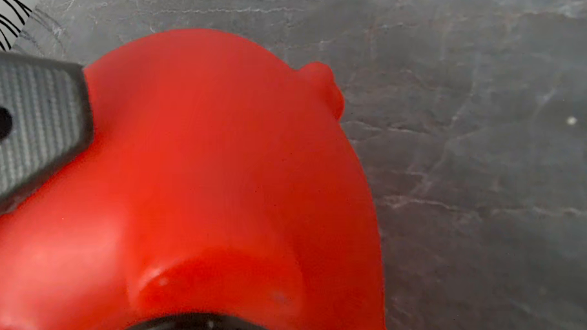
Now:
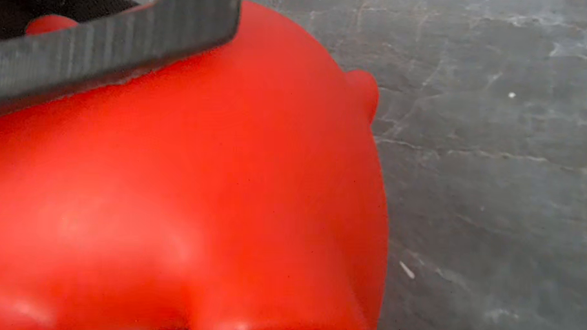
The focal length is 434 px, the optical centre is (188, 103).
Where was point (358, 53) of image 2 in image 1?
[374, 87]
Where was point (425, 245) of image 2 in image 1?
out of view
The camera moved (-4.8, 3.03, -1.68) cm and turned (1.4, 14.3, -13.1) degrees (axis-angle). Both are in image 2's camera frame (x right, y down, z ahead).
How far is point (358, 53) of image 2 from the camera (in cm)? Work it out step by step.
Same point in image 1: (374, 87)
Lens distortion: small
Corrected for the turn = (374, 87) rotated by (-1.4, -14.3, 13.1) degrees = (255, 126)
Disparity in x = 255 - 358 = -103 px
Pixels from centre = 255 - 188 = 67 px
Depth = (focal length · move right - pixels from centre · move ahead) / disparity = (434 · (-4.8) - 67 · (-1.68)) / (-103) = (-2083.2 - (-112.56)) / (-103) = -1970.64 / (-103) = 19.1 cm
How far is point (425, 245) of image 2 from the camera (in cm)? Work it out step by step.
Same point in image 1: out of view, so can't triangulate
Depth by eye ≈ 14.1 cm
